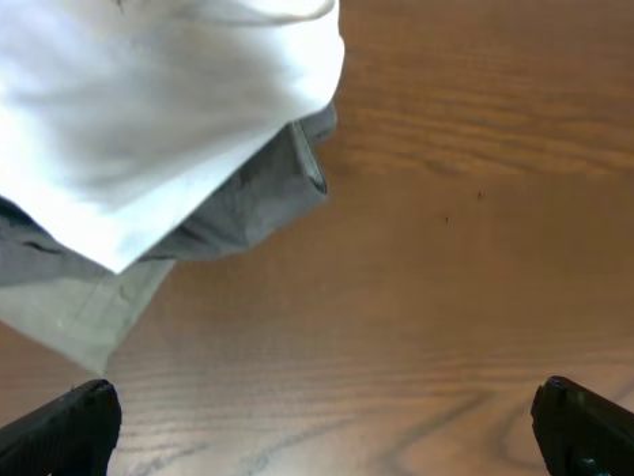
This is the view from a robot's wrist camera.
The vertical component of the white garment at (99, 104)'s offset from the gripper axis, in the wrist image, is 44 millimetres up.
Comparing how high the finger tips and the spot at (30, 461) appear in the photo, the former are higher.
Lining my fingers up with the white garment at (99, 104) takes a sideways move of 96 millimetres to the left.
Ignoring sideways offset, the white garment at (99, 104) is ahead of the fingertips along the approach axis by 122 millimetres.
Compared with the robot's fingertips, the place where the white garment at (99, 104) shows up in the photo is higher.
